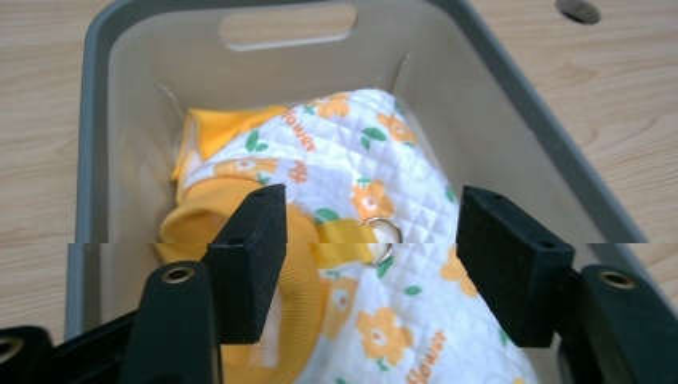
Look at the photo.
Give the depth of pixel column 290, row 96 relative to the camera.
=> 240 mm.
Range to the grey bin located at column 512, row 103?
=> 173 mm.
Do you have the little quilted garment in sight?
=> Yep.
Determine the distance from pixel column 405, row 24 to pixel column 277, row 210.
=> 177 mm.
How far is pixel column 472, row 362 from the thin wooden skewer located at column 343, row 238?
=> Not in the image.
